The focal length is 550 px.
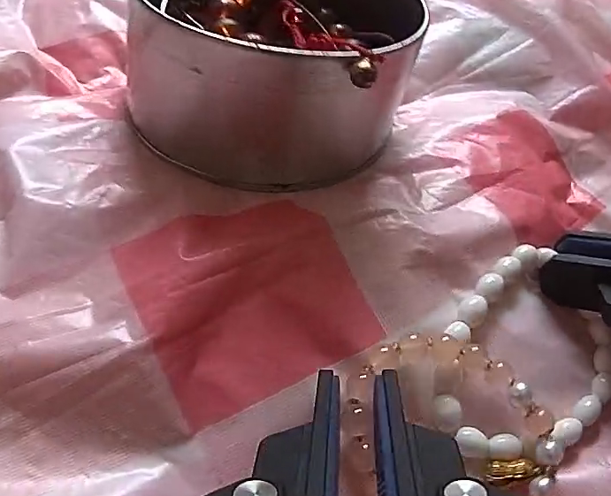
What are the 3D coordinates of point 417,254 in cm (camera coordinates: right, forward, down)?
(3.2, 15.3, 0.2)

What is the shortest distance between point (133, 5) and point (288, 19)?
58 mm

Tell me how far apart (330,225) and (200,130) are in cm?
4.6

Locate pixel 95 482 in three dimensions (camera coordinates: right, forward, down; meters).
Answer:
(-0.048, 0.109, 0.053)

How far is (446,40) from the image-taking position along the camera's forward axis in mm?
226

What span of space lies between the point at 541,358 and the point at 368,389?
5.5 centimetres

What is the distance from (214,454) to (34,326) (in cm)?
5.3

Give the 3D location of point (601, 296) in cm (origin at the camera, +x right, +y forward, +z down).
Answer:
(8.6, 14.1, 1.4)

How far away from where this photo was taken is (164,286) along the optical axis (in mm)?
132

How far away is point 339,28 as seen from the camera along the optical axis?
190 millimetres

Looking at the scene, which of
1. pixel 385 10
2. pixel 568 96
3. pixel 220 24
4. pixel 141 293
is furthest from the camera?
pixel 568 96

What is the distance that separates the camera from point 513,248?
0.162 metres

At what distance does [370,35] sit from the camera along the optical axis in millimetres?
191

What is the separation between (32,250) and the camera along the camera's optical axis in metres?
0.131

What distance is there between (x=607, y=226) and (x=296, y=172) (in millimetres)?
119

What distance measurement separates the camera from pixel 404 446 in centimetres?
9.4

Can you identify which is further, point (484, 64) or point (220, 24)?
point (484, 64)

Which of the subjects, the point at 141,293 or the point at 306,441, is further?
the point at 141,293

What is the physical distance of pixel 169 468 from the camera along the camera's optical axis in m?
0.117

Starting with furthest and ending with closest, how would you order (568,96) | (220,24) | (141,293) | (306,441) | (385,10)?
1. (568,96)
2. (385,10)
3. (220,24)
4. (141,293)
5. (306,441)

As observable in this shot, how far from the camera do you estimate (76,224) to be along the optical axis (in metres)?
0.137

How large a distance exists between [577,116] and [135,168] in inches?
7.11

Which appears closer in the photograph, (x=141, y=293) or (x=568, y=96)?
(x=141, y=293)
